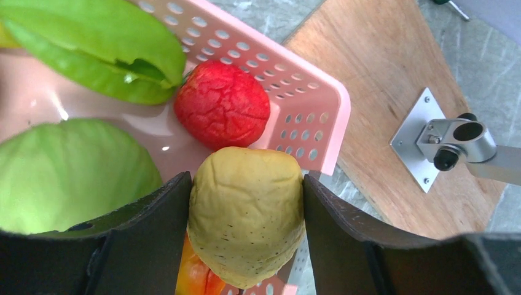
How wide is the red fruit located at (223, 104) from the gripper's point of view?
roughly 62 millimetres
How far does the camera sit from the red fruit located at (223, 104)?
roughly 170 millimetres
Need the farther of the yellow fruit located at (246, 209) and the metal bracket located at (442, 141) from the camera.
the metal bracket
